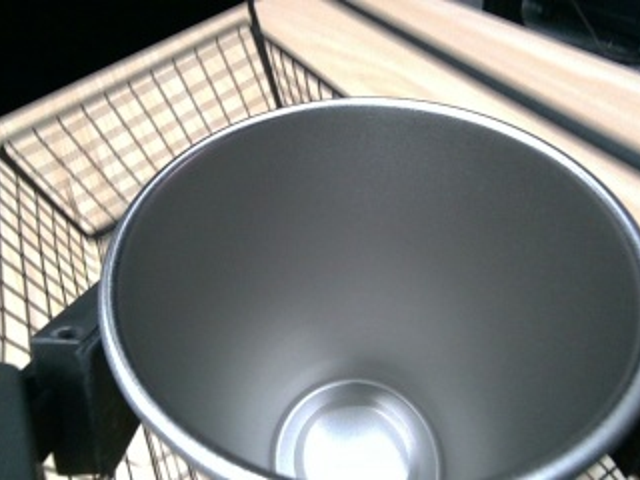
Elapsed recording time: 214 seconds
Q1. Which is the more faraway one, the surface at x=103, y=375 or the surface at x=381, y=115? Answer in a sentence.
A1. Of the surface at x=103, y=375 and the surface at x=381, y=115, the one farther from the camera is the surface at x=381, y=115.

Q2. Give me the depth of the surface at x=523, y=121. Give it in centimetres. Answer in a sentence.
A2. Measured from the camera, the surface at x=523, y=121 is 25.4 cm away.

Q3. Taking the surface at x=219, y=219 as the reference, how far behind it is the surface at x=193, y=81 in depth in centimetres? Answer in a sentence.
A3. Taking the surface at x=219, y=219 as the reference, the surface at x=193, y=81 is farther away by 26.9 cm.

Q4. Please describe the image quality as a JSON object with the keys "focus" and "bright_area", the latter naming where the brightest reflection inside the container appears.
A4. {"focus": "somewhat soft", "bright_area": "bottom of the container"}

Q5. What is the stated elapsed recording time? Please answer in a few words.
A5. 214 seconds

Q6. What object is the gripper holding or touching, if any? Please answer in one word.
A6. Cup

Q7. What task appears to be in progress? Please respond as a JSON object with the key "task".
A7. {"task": "moving a metal cup into or out of a wire basket"}

Q8. Give me the range from the camera to the empty cup seen at x=385, y=301. Give it in centimetres. Answer in a sentence.
A8. From the viewpoint of this photo, the empty cup seen at x=385, y=301 is 12.2 cm away.

